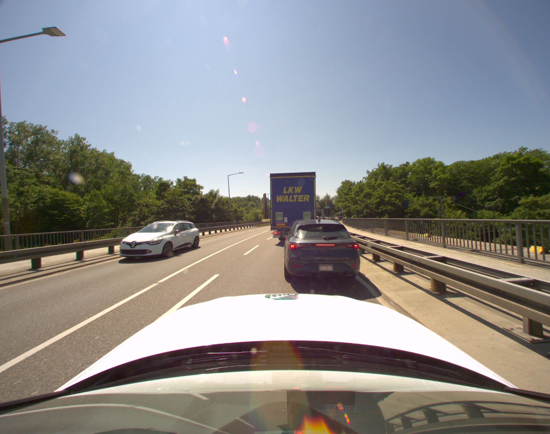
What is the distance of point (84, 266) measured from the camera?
6.86m

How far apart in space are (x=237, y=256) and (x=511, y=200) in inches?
2524

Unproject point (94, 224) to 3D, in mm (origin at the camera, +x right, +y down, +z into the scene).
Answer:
(-30458, 1396, 33924)

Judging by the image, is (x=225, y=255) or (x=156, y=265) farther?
(x=225, y=255)

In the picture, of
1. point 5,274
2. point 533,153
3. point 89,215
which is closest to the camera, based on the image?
point 5,274

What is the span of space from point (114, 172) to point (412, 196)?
79.1 meters

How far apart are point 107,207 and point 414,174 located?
83770mm

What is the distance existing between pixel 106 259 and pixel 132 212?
36099 mm

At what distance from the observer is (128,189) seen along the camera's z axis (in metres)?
37.0

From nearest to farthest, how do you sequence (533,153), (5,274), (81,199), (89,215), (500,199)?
1. (5,274)
2. (89,215)
3. (81,199)
4. (500,199)
5. (533,153)

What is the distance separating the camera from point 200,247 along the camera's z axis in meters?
11.0

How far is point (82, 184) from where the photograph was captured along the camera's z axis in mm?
54693

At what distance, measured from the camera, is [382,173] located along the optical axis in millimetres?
62548

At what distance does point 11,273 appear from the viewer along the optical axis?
19.2ft

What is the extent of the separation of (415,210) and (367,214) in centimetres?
1203

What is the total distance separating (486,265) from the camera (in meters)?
4.78

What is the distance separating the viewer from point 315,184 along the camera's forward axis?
1127 cm

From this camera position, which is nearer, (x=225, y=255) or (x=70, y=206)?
(x=225, y=255)

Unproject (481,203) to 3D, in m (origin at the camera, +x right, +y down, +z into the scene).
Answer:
(50.35, -2.88, 51.03)

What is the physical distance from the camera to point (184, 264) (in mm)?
6718

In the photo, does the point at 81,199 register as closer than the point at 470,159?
Yes

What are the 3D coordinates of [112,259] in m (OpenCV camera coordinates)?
(-6.50, 1.70, 8.06)

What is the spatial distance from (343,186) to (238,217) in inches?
1251
